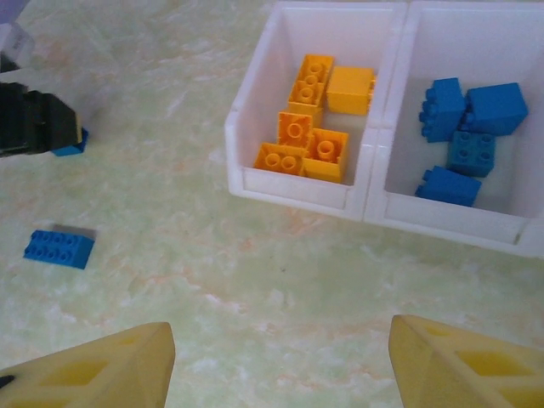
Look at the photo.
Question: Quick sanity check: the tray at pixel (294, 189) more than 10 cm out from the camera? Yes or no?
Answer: yes

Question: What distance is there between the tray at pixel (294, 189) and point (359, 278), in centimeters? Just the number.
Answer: 9.3

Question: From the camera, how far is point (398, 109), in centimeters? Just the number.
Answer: 23.9

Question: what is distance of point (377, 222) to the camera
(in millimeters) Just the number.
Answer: 260

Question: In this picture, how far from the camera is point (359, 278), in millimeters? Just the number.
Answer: 278

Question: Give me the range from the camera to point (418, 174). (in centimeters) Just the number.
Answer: 29.6

